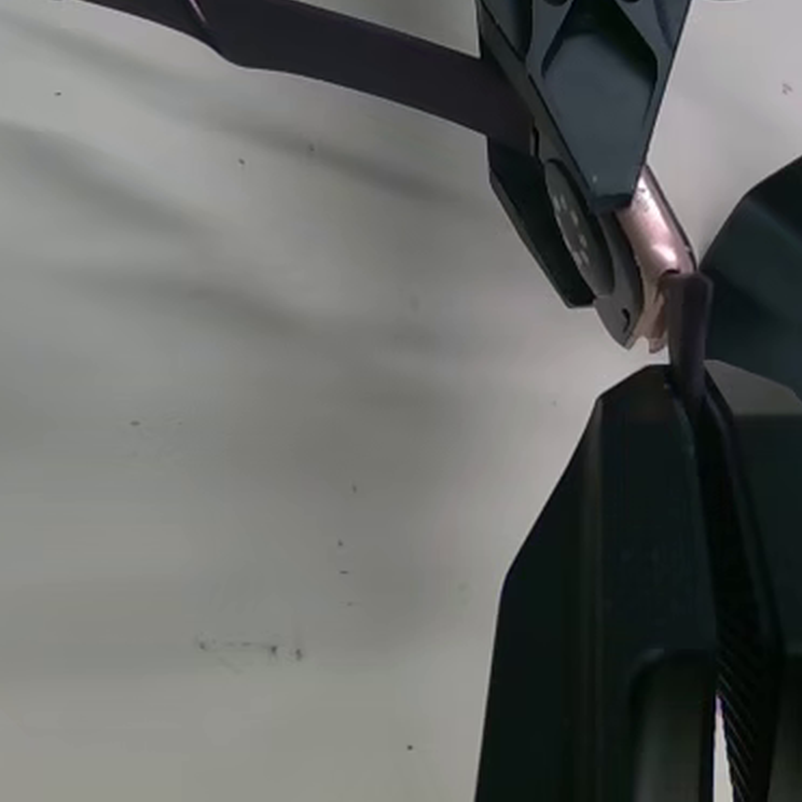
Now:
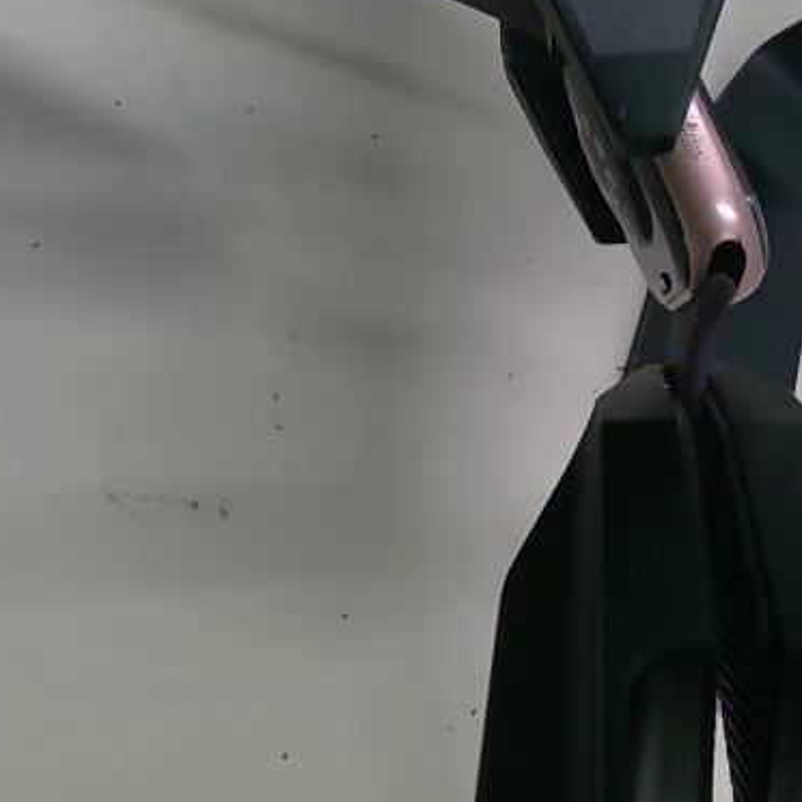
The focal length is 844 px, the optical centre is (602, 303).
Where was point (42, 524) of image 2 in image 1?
[144, 675]
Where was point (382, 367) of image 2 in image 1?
[432, 511]
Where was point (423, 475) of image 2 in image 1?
[474, 609]
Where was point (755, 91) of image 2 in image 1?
[745, 234]
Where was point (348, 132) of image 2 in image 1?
[392, 301]
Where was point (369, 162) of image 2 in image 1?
[411, 326]
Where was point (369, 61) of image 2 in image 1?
[407, 237]
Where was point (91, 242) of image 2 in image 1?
[181, 416]
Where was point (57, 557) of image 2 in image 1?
[157, 704]
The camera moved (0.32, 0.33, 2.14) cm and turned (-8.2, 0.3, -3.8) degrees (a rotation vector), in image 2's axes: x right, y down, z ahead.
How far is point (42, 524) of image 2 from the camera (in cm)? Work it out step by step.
Same point in image 1: (144, 675)
Lens distortion: too large to triangulate
Depth by eye ≈ 12.2 cm
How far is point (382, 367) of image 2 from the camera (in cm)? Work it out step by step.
Same point in image 1: (432, 511)
Lens distortion: small
With the camera's turn undone = (432, 511) rotated by (8.2, -0.3, 3.8) degrees = (422, 375)
Disparity in x = 422 − 382 = 40 px
Pixels from centre = 422 − 602 = -180 px
Depth = (focal length × move right − pixels from centre × move ahead) ÷ disparity = (844 × 0.32 − (-180) × 2.14) ÷ 40 = (270.08 − (-385.2)) ÷ 40 = 655.28 ÷ 40 = 16.4 cm
